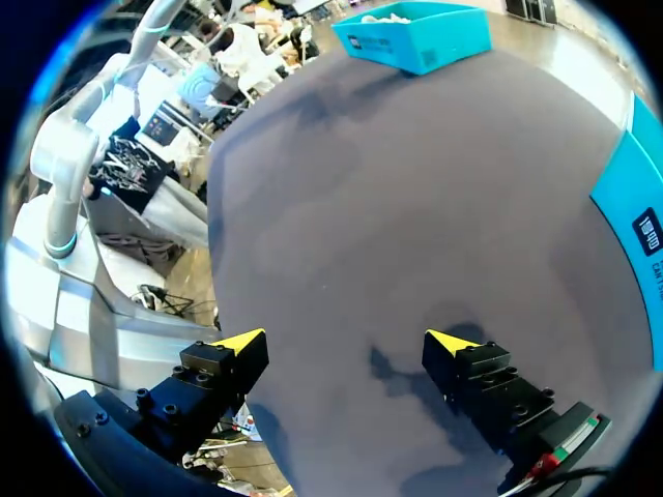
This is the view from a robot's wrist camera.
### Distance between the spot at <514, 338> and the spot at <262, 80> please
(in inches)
82.9 in.

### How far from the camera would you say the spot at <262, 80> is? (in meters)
1.288 m.

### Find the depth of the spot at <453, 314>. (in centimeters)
21.2 cm.

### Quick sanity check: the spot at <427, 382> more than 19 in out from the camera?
No.

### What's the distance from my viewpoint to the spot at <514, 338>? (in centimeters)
17.1 cm.

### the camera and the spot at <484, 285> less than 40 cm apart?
Yes.

